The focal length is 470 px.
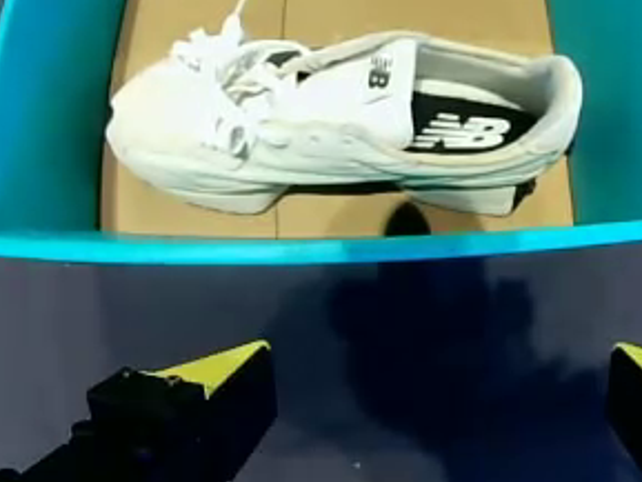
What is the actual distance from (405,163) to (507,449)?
23.8cm

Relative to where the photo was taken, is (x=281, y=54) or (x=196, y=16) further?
(x=196, y=16)

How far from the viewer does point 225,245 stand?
0.619 ft

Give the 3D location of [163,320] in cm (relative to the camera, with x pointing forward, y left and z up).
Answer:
(33.0, 11.8, -6.0)

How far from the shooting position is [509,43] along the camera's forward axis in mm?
303

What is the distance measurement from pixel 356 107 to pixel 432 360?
190 millimetres

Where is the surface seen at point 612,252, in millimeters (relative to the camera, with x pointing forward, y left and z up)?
(302, -215, -13)

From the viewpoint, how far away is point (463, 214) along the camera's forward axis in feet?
1.01

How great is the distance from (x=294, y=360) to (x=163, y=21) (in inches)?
10.73

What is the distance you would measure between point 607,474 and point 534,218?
0.23 meters

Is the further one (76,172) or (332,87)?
(76,172)

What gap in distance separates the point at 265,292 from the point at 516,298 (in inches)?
6.92

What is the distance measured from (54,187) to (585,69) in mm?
361

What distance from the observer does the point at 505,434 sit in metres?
0.31

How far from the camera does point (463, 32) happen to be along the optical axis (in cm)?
30.7

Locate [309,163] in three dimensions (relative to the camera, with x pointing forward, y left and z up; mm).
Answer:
(227, 6, 37)

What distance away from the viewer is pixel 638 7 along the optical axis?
0.18 m

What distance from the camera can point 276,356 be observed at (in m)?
0.32

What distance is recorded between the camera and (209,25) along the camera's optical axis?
1.065 ft

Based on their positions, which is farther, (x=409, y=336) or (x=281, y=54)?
(x=409, y=336)

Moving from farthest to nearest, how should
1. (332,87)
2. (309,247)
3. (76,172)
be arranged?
(76,172), (332,87), (309,247)

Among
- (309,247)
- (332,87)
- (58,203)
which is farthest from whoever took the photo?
(58,203)

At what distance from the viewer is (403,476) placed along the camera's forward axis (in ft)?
1.03
